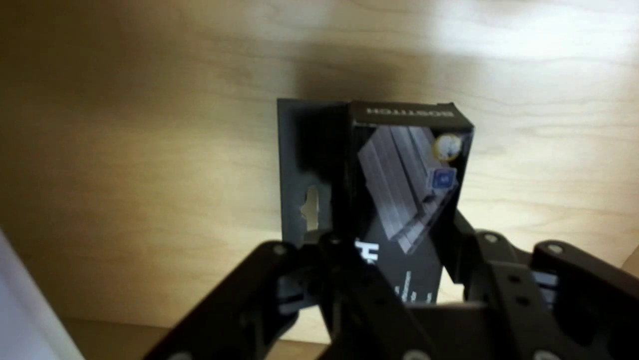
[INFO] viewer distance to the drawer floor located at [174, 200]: 208 millimeters.
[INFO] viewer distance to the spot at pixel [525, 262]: 120 millimeters.
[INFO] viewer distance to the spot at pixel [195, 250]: 231 millimeters.
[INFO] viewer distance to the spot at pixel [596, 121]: 167 millimeters.
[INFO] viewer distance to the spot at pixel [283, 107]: 144 millimeters.
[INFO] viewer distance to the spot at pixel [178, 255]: 235 millimeters.
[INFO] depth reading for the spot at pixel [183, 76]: 168 millimeters.
